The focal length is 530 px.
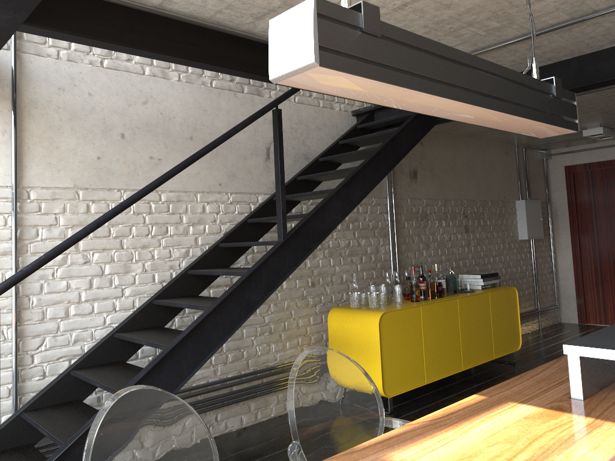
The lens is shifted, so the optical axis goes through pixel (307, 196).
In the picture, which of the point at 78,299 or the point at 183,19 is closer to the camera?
the point at 183,19

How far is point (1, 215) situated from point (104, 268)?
26.0 inches

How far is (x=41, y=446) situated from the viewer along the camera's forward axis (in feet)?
9.67

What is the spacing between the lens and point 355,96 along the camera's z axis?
1.07 metres

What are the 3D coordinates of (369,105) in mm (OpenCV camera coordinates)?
(605, -882, 5172)

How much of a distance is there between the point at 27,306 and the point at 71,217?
0.55m

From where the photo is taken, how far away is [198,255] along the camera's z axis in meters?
3.76

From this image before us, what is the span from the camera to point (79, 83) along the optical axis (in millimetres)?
3307

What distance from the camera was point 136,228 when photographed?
347cm

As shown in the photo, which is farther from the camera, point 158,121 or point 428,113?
point 158,121

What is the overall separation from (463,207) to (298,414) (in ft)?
15.6

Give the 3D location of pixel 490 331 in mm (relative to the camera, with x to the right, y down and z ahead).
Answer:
(1745, 1291, 5054)

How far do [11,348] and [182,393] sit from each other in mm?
1138

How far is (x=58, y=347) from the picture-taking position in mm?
3089

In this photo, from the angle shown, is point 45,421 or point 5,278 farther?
point 5,278

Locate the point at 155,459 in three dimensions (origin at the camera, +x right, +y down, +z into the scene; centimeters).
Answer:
(-41, 72, 144)

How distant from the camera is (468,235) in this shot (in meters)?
6.14

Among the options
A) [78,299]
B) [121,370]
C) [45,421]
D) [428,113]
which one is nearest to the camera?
[428,113]

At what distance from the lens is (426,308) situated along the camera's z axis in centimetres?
441

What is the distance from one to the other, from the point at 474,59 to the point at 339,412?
50.2 inches

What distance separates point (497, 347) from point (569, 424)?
3.68m

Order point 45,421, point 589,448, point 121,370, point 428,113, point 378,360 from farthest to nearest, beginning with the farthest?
1. point 378,360
2. point 121,370
3. point 45,421
4. point 589,448
5. point 428,113

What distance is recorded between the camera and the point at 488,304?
5071 millimetres
